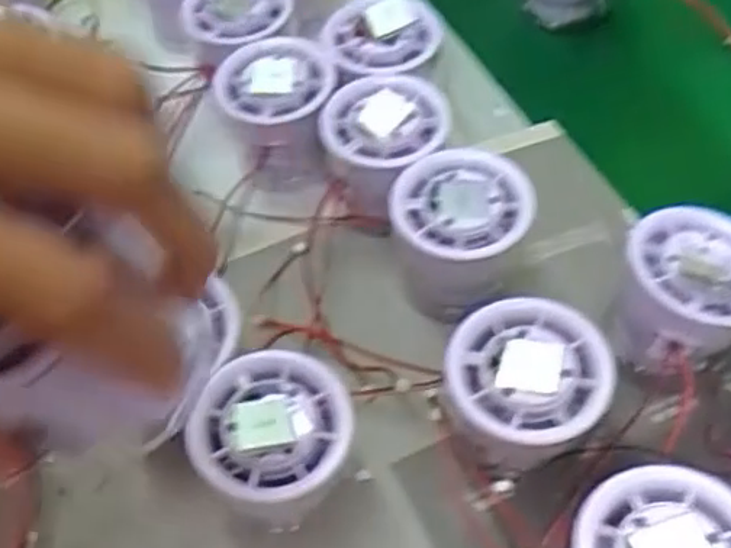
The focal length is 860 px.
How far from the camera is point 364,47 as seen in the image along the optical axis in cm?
42.1

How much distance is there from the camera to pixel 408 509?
1.120 feet

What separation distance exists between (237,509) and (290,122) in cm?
17.7

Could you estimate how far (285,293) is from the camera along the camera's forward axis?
1.317 ft

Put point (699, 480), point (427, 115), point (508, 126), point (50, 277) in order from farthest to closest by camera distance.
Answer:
point (508, 126)
point (427, 115)
point (699, 480)
point (50, 277)

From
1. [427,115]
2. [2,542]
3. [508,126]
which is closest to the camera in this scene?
[2,542]

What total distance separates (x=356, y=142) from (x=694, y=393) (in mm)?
180

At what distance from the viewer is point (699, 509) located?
282 millimetres

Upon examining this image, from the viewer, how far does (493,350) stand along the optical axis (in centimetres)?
32.2

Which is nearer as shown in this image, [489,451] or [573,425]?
[573,425]

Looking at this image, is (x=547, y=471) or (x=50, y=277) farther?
(x=547, y=471)

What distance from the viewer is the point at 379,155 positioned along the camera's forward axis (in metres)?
0.381

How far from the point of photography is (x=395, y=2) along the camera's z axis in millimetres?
435

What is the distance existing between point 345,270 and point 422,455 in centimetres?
9.2

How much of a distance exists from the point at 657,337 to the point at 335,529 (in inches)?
5.83

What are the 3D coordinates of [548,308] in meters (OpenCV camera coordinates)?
(0.069, 0.013, 0.325)

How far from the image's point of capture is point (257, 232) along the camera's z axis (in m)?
0.415

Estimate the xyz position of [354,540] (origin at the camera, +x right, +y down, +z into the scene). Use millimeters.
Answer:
(-4, 105, 336)

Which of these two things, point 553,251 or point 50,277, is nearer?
point 50,277

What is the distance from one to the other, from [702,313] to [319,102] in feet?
0.625

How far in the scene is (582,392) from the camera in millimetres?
312

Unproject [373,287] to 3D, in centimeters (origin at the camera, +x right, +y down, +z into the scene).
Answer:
(0.4, 0.6, 39.0)

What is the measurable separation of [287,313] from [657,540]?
0.186 m
